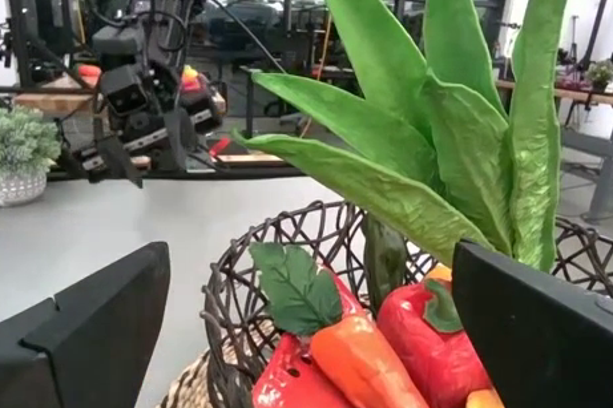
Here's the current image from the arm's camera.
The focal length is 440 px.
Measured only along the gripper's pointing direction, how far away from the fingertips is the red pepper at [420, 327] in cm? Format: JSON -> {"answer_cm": 11}
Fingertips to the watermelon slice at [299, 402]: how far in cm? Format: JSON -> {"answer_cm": 15}
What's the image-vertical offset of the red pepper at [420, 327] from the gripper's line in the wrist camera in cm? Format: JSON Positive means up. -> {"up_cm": -11}
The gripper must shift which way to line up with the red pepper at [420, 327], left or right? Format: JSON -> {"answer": "right"}
